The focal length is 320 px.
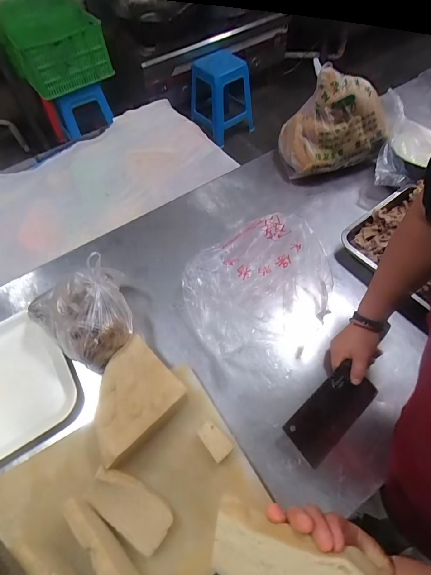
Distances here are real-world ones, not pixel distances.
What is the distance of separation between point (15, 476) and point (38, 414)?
4.32 inches

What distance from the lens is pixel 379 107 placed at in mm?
851

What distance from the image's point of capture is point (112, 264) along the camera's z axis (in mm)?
789

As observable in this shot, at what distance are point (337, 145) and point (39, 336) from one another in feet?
2.82

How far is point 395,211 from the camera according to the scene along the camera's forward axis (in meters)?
0.79

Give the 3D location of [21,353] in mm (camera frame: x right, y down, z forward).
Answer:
(-408, 139, 674)

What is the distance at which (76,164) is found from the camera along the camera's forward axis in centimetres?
102.6

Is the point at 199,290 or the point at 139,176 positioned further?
the point at 139,176

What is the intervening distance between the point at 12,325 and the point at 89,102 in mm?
1546

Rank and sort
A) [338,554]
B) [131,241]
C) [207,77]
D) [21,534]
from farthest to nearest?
[207,77]
[131,241]
[21,534]
[338,554]

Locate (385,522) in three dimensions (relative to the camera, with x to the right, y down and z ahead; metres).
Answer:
(0.528, 0.729, 0.993)

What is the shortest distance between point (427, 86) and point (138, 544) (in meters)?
1.56

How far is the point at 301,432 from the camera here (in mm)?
561

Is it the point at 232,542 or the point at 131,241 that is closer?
the point at 232,542

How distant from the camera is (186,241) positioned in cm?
81.9

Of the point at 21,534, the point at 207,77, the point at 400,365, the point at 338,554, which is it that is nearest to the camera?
the point at 338,554

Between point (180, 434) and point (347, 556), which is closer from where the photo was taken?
point (347, 556)

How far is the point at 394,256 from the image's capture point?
0.51 metres

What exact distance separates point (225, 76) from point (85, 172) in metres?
1.56

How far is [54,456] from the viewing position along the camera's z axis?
22.40 inches

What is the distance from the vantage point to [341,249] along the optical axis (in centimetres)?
79.9

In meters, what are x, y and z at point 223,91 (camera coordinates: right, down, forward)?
(0.054, -1.325, 2.167)

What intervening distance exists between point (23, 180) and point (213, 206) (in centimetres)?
66.1
